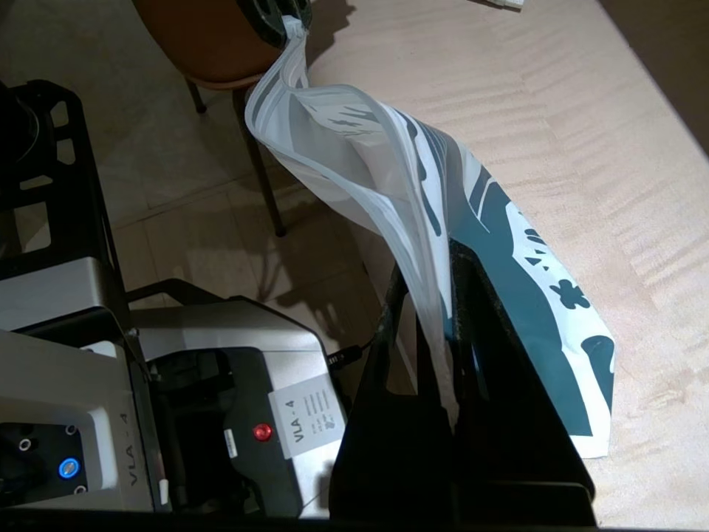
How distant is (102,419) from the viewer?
1.321 ft

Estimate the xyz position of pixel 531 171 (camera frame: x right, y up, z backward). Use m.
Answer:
(0.108, 0.058, -0.284)

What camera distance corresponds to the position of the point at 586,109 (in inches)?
11.61

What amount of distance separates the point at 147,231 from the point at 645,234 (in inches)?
43.41

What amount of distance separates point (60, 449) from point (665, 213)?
1.710 ft

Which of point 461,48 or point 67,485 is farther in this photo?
point 67,485

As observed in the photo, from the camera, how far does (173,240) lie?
113.7 centimetres

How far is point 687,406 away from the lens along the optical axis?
23.2cm

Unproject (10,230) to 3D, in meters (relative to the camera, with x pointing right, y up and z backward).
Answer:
(-0.359, 0.038, -0.531)

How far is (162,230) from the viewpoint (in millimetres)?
1150

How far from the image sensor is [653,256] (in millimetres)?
260

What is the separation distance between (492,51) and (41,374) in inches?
14.74

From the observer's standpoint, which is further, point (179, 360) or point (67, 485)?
point (179, 360)

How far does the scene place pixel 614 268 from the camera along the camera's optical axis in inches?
10.23

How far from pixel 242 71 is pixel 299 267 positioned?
0.489 meters

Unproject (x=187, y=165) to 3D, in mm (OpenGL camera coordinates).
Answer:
(-402, 244, -1199)

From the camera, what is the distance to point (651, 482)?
0.222 m

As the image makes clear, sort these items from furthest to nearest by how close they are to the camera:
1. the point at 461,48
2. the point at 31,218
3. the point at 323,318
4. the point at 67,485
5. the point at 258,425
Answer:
the point at 323,318, the point at 258,425, the point at 31,218, the point at 67,485, the point at 461,48

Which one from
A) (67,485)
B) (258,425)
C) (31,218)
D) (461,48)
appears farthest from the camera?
(258,425)

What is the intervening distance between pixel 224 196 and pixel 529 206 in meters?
0.980

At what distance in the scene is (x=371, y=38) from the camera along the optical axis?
1.066ft

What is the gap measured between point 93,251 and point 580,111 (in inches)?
18.01
